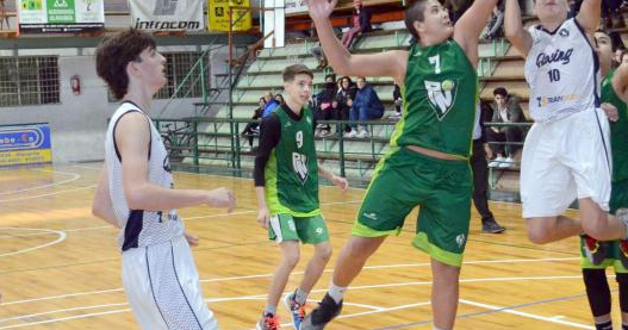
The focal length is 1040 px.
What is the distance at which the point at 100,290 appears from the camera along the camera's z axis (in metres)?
8.77

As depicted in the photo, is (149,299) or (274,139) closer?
(149,299)

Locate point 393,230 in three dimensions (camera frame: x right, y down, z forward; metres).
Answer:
(0.40, 0.33, 5.29)

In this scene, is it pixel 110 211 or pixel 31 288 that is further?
pixel 31 288

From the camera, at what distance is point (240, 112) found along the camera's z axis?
77.7ft

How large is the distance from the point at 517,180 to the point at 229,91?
1023 centimetres

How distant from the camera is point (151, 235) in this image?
142 inches

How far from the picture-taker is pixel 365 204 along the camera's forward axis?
208 inches

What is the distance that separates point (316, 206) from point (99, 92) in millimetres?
19870

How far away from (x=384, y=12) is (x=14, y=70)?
893 centimetres

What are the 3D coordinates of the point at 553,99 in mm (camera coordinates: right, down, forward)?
(1188, -325, 5177)

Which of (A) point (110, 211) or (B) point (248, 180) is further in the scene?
(B) point (248, 180)

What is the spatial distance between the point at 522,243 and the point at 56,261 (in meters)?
4.65

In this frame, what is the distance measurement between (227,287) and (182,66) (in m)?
18.9

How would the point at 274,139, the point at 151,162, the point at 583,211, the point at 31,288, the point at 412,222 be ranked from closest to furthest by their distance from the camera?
the point at 151,162, the point at 583,211, the point at 274,139, the point at 31,288, the point at 412,222

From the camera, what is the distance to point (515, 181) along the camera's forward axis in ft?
50.8

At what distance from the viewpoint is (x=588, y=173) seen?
5.03 m

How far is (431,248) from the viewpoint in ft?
16.6

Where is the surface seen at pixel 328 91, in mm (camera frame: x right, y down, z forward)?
(264, -1365, 19268)

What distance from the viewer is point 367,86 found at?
1850 cm

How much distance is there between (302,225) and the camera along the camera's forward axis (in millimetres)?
6735

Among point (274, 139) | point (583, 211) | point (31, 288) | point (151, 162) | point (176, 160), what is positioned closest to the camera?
point (151, 162)

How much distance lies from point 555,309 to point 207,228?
6.15 m
